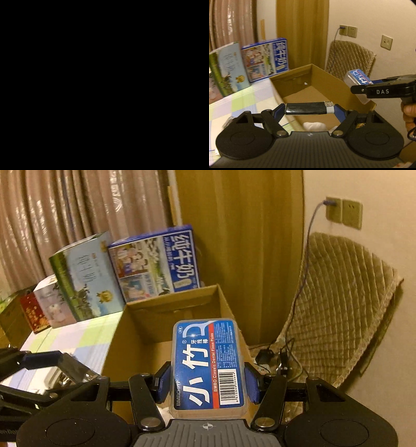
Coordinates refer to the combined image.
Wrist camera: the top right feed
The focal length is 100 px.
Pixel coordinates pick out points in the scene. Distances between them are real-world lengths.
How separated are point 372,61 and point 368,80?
1.590ft

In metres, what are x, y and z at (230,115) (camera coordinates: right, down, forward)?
(-0.377, 0.158, 0.322)

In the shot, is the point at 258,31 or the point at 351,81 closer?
the point at 351,81

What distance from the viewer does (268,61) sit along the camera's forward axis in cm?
54.2

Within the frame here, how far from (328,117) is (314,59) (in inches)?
26.19

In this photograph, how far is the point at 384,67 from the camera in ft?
1.811

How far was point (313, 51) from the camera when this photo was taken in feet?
2.818

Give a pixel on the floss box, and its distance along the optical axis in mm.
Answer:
[357,77], 202 mm

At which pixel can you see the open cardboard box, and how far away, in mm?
[292, 77], 417 mm

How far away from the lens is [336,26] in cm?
74.8

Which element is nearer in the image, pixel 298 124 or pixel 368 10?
pixel 298 124

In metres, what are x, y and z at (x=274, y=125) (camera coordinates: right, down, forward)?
(-0.029, 0.035, 0.069)

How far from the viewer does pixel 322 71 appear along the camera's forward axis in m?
0.409

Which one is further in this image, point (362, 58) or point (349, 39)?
point (349, 39)

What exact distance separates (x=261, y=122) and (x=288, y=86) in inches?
13.58

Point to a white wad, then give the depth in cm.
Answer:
(314, 126), 27.6 cm

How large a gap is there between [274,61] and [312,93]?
1.026ft

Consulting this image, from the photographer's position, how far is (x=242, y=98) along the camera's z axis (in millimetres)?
420

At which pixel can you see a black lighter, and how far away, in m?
(308, 108), 0.148 m

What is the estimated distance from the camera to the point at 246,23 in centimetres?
92.5

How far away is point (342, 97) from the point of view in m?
0.366
